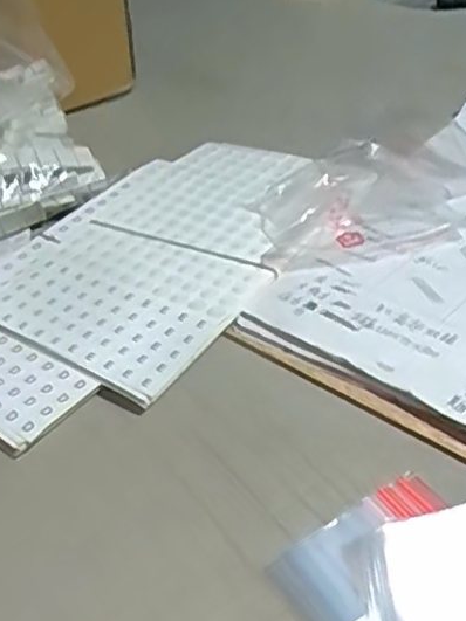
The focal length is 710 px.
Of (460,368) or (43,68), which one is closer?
(460,368)

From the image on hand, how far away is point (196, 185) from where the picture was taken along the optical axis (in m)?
0.47

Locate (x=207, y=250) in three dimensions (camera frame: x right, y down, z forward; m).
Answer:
(-0.015, -0.033, 0.422)

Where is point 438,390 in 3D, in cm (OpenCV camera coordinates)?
(9.4, 3.7, 33.1)

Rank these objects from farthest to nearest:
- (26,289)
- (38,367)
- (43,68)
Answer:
(43,68) → (26,289) → (38,367)

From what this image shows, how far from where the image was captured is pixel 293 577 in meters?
0.27

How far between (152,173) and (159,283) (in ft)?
0.39

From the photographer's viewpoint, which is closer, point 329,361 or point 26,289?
point 329,361

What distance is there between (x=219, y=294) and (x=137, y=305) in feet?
0.14

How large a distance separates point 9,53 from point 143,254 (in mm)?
192

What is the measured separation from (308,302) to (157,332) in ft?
0.27

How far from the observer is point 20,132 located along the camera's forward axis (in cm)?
47.6

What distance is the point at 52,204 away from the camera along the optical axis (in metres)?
0.46

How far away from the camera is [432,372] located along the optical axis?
0.34m

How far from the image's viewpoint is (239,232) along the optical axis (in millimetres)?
431

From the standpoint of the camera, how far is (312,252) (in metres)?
0.42

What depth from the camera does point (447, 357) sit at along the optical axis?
35.1 centimetres

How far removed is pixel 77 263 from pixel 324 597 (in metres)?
0.24

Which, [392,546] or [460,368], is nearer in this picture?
[392,546]

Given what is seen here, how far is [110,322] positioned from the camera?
1.237 feet

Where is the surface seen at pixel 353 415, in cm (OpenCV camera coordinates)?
(5.6, 5.0, 33.5)

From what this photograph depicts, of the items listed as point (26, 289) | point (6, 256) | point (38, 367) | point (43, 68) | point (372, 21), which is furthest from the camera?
point (372, 21)

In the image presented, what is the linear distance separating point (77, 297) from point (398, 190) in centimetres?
20.2
